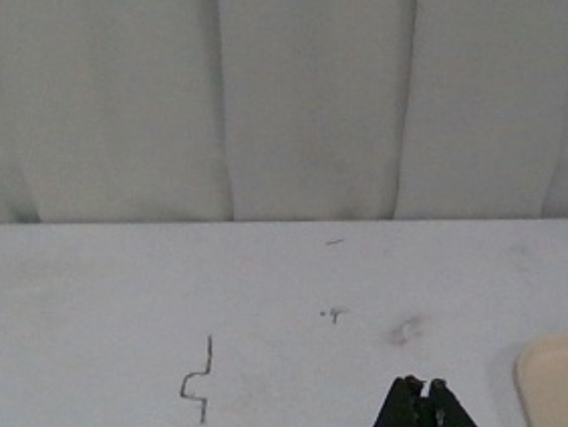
Prompt: For the log: distance between the surface at 556,411 and the surface at 59,71 (cm)? Just the number.
Response: 36.4

Prompt: Estimate the real-world distance between the surface at 232,317 and the surface at 343,331. In cm, please. Just the number.
Response: 7.2

Prompt: The surface at 317,55 is how far from the camera (cm)? Just the number.
Response: 51.1

Prompt: If I'm looking through this camera, how far away is the surface at 532,274 (cm)? Just the number.
Response: 54.5

Prompt: Report the depth value at the surface at 59,71. In cm, please. Just the number.
Response: 51.9

Prompt: Can you tell how far the surface at 556,411 is from the camera (cm)? Just the number.
Response: 43.4

